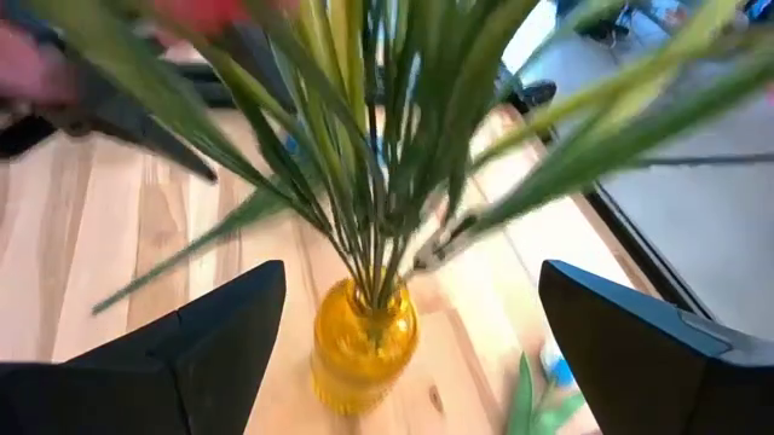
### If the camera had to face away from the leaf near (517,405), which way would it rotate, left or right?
left

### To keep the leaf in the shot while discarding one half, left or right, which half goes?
left

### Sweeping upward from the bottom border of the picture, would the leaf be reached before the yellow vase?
yes

